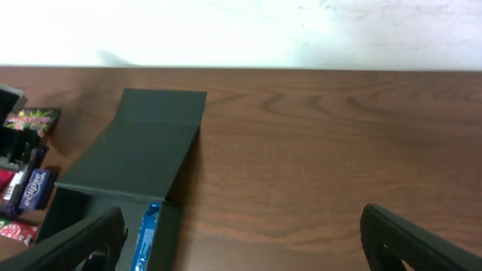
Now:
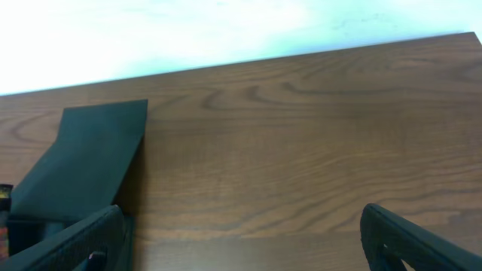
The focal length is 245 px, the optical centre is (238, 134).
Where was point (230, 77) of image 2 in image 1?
[293, 83]
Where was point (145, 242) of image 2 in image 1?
[190, 234]
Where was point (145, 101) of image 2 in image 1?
[204, 93]
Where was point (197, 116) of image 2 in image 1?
[255, 117]
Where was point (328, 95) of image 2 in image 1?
[396, 118]
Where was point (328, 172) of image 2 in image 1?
[387, 198]
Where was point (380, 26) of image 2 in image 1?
[467, 53]
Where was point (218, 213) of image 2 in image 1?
[267, 218]
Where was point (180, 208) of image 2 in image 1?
[228, 206]
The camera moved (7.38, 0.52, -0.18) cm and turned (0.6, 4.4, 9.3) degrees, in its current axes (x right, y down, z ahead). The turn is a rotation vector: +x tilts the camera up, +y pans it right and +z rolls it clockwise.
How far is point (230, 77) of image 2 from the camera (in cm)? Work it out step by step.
In image 1: (293, 83)
Lens distortion: small
Corrected for the turn = (293, 83) rotated by (-0.6, -4.4, -9.3) degrees = (265, 80)
Shift in x = 265 - 230 = 35 px
Pixels from centre = 265 - 238 = 27 px
Depth = (focal length * move right - pixels from centre * move ahead) / shift = (245 * 7.38 - 27 * (-0.18)) / 35 = (1808.1 - (-4.86)) / 35 = 1812.96 / 35 = 51.8 cm
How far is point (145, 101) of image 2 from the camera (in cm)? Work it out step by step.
In image 1: (204, 93)
Lens distortion: small
Corrected for the turn = (204, 93) rotated by (-0.6, -4.4, -9.3) degrees = (179, 103)
Shift in x = 179 - 145 = 34 px
Pixels from centre = 179 - 238 = -59 px
Depth = (focal length * move right - pixels from centre * move ahead) / shift = (245 * 7.38 - (-59) * (-0.18)) / 34 = (1808.1 - 10.62) / 34 = 1797.48 / 34 = 52.9 cm
